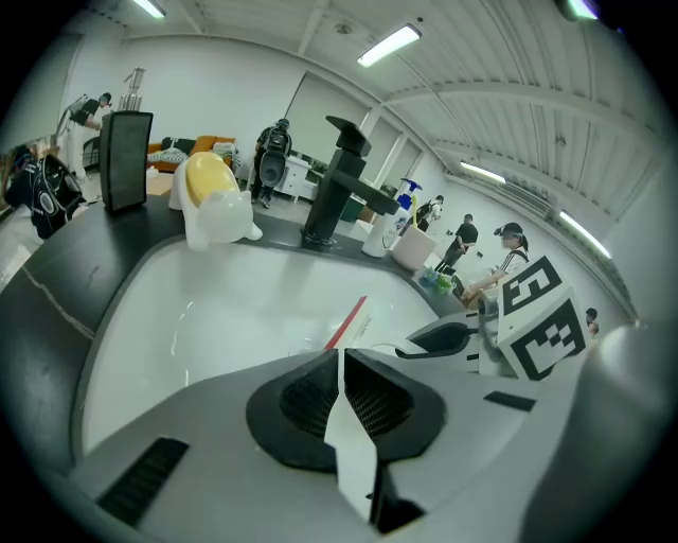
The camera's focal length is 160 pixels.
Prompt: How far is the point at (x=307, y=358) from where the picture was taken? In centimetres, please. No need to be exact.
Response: Depth: 9 centimetres.

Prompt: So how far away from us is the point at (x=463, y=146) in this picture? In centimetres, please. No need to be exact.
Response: It's roughly 242 centimetres from the lens.

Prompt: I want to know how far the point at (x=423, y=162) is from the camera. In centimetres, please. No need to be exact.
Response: Somewhere near 353 centimetres.

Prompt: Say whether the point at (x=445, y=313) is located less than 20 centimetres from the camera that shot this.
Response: No

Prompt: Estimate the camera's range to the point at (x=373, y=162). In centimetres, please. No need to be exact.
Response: About 339 centimetres.

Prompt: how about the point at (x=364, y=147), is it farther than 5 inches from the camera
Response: Yes

